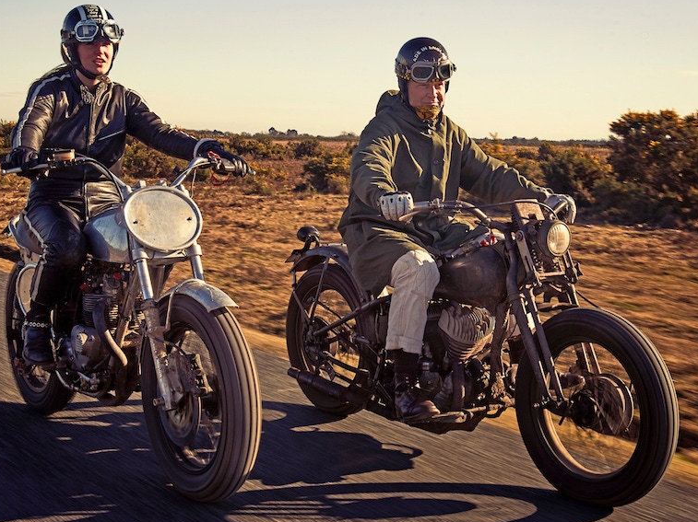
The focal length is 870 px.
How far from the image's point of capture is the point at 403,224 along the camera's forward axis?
495 cm

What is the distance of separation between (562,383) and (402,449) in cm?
105

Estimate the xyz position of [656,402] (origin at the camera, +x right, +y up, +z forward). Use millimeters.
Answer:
(1310, -604, 3692)

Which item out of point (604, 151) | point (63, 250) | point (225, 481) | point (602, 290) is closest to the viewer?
point (225, 481)

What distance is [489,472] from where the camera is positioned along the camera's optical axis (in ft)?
14.4

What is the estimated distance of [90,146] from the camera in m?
5.15

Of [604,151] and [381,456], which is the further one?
[604,151]

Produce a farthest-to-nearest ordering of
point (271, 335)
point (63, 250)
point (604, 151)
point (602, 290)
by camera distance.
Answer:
point (604, 151) > point (602, 290) > point (271, 335) > point (63, 250)

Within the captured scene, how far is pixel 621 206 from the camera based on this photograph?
16.3 metres

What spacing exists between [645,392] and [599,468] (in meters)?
0.55

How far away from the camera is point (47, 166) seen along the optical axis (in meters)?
4.32

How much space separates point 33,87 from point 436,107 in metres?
2.38

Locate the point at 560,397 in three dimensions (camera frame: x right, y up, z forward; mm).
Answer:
(989, -639, 4063)

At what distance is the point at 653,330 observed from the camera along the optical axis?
26.4ft

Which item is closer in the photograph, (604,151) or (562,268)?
(562,268)

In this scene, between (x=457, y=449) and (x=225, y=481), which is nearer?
(x=225, y=481)

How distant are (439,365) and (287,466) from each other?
0.95 meters

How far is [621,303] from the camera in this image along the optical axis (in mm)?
9264

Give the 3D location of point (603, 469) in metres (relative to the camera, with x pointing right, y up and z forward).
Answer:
(1.19, -0.98, 4.07)

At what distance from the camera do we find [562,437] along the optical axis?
4.31m

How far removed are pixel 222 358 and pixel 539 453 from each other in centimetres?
164

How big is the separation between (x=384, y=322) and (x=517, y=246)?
922mm

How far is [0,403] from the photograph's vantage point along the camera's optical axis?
17.8ft
